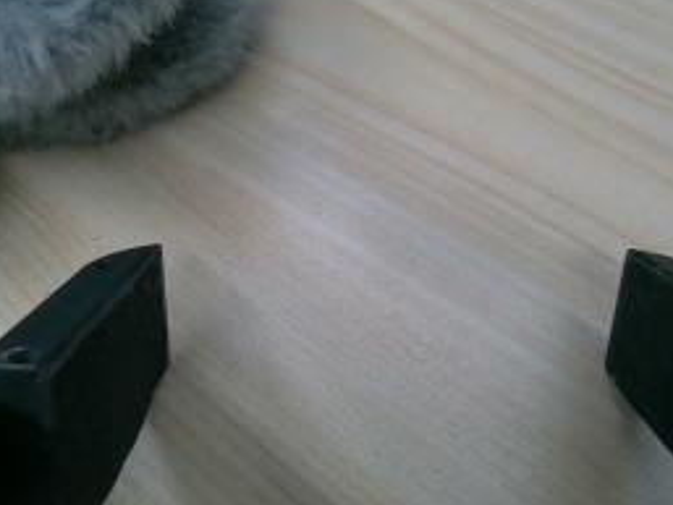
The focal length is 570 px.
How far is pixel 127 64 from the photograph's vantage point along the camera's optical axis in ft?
0.396

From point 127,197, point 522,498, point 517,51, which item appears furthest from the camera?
point 517,51

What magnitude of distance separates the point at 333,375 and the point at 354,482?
1.8 cm

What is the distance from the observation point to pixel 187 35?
12.6 centimetres

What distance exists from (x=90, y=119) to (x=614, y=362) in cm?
11.5

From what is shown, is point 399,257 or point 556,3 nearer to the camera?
point 399,257

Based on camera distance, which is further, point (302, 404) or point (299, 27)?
point (299, 27)

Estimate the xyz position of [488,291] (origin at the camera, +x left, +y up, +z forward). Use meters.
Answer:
(-0.029, -0.008, 0.111)

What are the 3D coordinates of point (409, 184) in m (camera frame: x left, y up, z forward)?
(-0.016, 0.015, 0.122)

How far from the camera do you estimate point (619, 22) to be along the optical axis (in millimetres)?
145

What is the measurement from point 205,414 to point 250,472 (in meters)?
0.013

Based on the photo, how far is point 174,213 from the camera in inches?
4.65

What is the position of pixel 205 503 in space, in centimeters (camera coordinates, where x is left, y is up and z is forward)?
(2.1, -4.1, 9.4)

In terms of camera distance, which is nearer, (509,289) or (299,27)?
(509,289)

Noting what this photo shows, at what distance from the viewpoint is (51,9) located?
0.337 ft

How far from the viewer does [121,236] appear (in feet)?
0.381

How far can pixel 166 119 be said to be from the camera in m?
0.130

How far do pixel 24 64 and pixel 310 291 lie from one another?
0.068m

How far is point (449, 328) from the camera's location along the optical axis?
0.353 feet

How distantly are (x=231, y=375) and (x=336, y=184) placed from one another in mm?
45

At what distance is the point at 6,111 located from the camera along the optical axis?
0.353 ft

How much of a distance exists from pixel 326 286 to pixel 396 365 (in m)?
0.020

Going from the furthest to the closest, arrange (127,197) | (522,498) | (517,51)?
1. (517,51)
2. (127,197)
3. (522,498)
